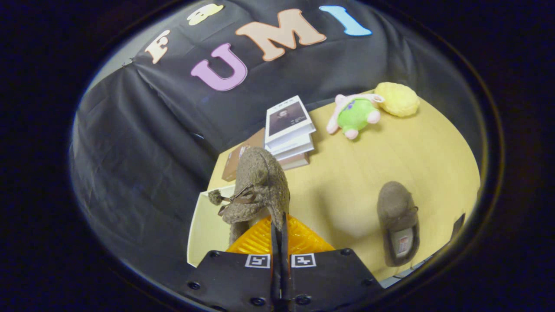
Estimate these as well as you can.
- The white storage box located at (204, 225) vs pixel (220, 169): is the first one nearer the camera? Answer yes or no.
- Yes
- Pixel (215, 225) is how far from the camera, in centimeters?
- Around 35.7 cm
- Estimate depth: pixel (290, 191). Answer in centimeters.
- Around 42.1 cm
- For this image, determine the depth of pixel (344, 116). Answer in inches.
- Around 15.3 in
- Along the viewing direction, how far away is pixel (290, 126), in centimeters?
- Around 44.5 cm
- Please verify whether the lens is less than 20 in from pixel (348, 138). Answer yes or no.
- Yes
